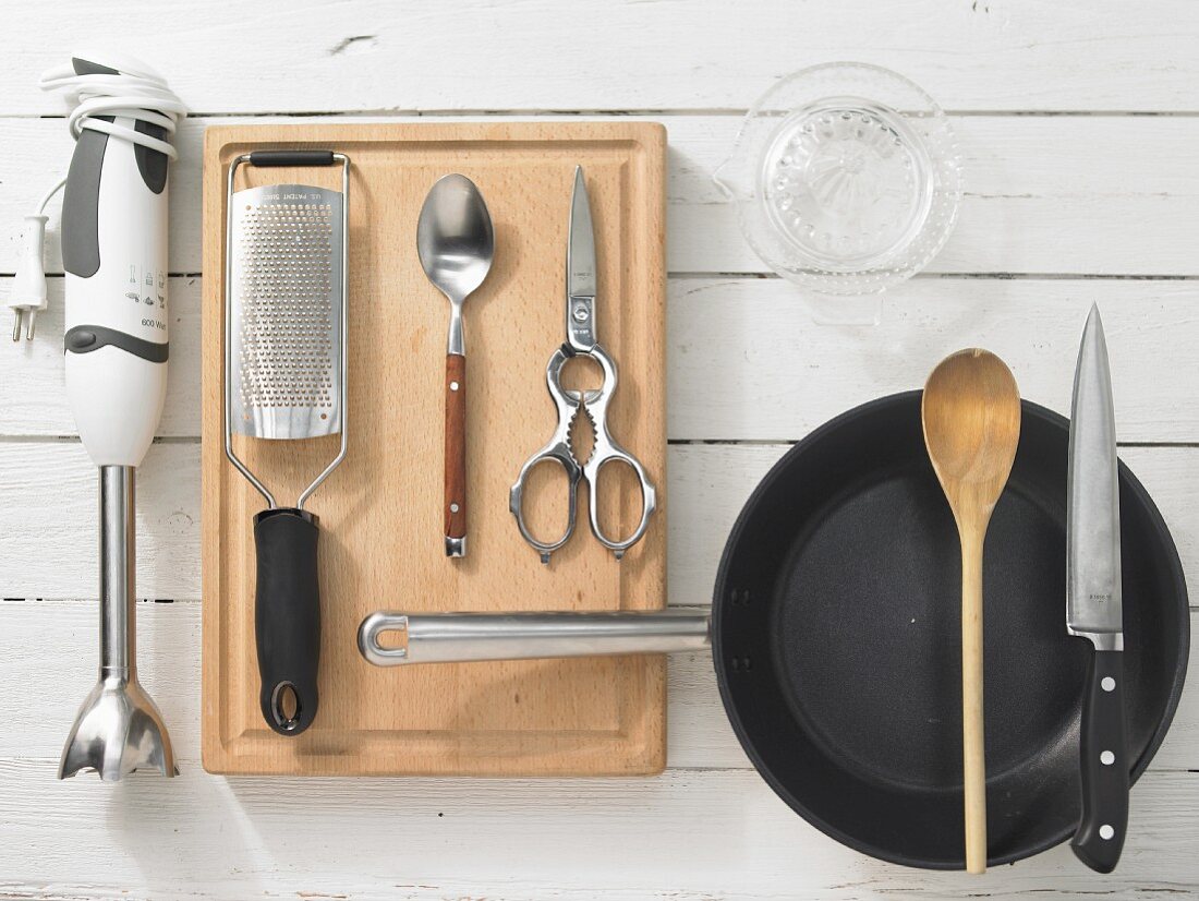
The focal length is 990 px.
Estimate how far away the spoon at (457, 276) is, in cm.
65.1
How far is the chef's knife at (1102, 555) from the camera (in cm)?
58.1
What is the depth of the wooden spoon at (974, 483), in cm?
61.0
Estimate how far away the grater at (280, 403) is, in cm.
64.3
